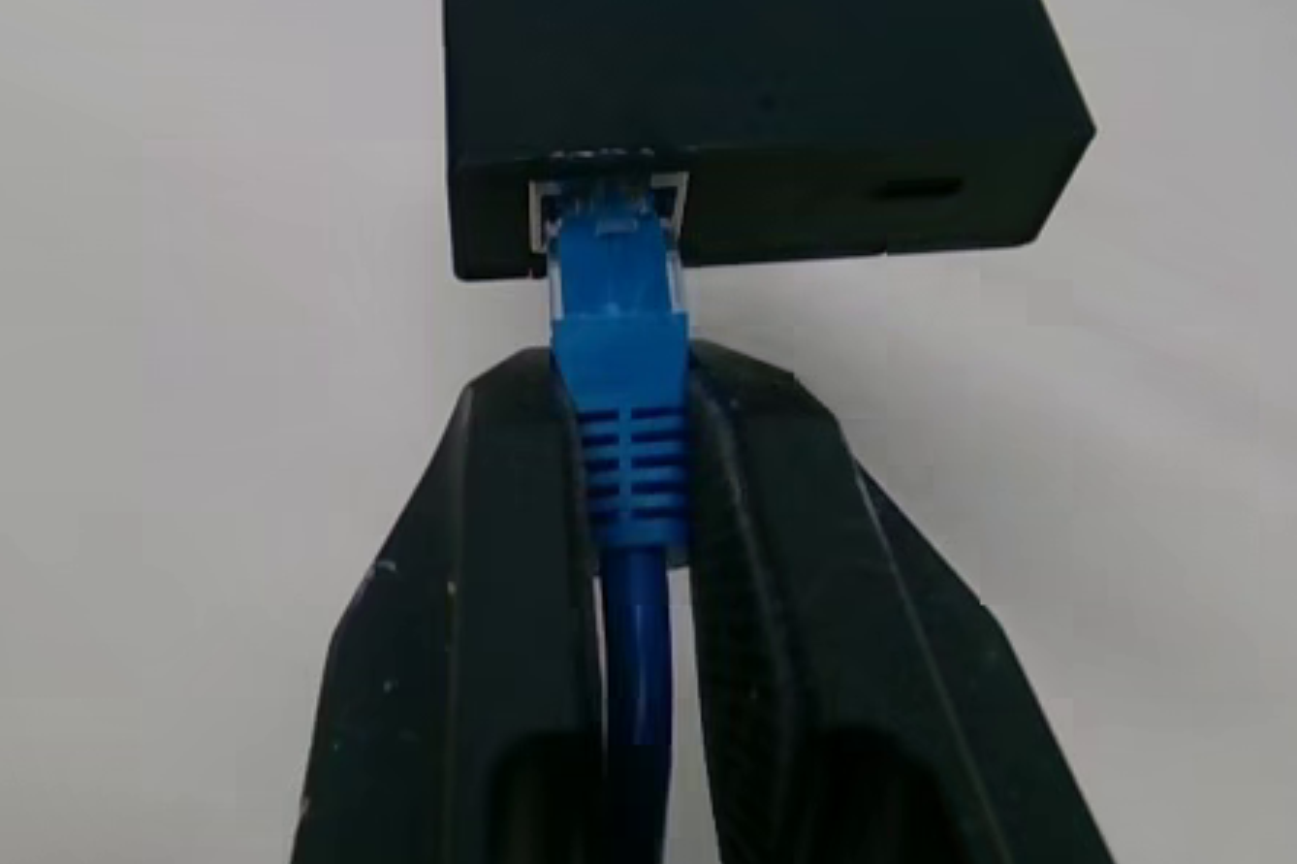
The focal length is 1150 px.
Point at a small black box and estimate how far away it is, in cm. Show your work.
Pixel: (777, 10)
Endpoints: (446, 59), (1047, 21)
Span in the image = sqrt((1047 - 446)**2 + (59 - 21)**2) = 602 px
Actual span ~ 5.4 cm
Distance = focal length * actual span / span in the image = 1150 * 5.4 / 602 = 10.3 cm
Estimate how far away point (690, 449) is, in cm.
8.5
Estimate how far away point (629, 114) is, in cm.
9.7
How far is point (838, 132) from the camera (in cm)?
9.6
